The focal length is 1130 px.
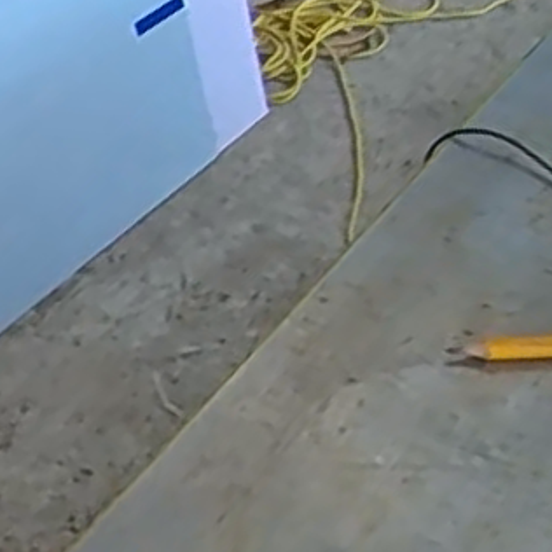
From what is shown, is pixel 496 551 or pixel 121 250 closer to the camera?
pixel 496 551

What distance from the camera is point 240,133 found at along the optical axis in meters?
1.876

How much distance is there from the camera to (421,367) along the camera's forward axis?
0.494 metres

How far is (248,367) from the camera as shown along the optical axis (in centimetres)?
49.7

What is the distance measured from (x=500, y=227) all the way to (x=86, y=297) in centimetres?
110.4

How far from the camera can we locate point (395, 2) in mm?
2384

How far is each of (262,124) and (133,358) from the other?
21.15 inches

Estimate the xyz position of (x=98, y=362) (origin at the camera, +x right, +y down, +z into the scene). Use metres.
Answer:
(-0.234, 0.114, 1.531)

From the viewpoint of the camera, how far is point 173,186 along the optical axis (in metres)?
1.797

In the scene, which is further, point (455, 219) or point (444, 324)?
point (455, 219)

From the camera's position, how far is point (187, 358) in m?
1.524

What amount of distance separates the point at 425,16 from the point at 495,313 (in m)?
1.862

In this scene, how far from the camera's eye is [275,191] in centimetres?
181.7

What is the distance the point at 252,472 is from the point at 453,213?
0.194 meters

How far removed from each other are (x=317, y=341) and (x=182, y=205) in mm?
1326

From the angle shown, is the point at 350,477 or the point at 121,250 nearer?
the point at 350,477

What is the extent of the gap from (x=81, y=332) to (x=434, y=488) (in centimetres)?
116.2

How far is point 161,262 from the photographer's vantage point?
5.440 ft

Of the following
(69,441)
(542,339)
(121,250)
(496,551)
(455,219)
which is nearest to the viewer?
(496,551)

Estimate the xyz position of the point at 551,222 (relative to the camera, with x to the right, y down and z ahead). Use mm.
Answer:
(140, -27, 571)

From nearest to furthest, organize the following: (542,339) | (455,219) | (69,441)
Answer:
(542,339) < (455,219) < (69,441)

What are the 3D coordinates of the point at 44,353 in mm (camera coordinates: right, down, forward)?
(-305, 102, 1533)

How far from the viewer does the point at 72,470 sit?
138.5 cm
